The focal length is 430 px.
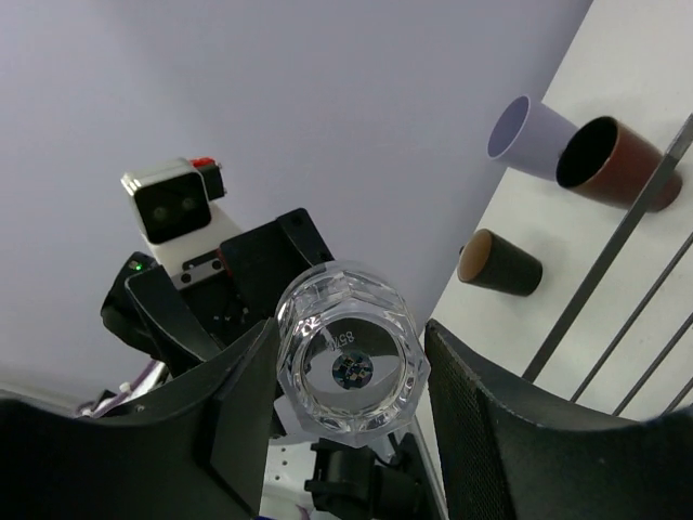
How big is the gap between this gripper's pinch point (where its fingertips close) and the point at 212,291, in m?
0.13

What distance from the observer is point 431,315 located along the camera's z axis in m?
0.75

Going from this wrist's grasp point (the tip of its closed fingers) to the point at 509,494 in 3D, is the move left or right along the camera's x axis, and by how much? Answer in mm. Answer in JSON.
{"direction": "right", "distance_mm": 26}

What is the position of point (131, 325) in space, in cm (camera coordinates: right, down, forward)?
(-16.3, 4.3, 30.9)

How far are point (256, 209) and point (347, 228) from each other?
15.4 cm

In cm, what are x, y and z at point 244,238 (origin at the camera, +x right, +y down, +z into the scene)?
(-6.9, -1.7, 26.4)

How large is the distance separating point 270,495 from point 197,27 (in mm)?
644

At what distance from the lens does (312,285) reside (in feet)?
0.49

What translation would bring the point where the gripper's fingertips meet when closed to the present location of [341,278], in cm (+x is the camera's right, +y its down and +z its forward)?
(-0.3, -1.4, 0.3)

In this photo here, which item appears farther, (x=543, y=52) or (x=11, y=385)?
(x=11, y=385)

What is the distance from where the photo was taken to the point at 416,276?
2.505 feet

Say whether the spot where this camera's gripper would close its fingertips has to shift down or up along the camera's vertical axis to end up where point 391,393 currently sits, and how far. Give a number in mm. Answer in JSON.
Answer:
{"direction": "down", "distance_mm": 23}

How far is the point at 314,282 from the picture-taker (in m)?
0.15

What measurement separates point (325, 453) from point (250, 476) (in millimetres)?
453

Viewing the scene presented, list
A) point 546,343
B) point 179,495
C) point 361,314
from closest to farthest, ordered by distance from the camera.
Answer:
point 179,495 → point 361,314 → point 546,343

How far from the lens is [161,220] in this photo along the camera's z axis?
25.4 cm

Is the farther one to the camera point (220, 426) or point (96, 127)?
point (96, 127)

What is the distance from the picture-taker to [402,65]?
0.65m

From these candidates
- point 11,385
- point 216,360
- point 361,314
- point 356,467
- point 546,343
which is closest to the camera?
point 216,360

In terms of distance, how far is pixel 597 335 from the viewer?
388 millimetres

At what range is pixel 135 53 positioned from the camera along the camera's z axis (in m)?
0.61

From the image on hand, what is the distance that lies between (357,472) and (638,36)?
60.7 cm

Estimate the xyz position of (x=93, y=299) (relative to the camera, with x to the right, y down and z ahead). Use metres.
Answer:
(-0.450, 0.056, 0.726)

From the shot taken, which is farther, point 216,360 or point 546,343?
point 546,343

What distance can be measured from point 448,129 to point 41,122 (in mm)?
625

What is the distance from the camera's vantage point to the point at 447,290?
2.349 feet

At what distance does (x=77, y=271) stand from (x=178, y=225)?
1.883 feet
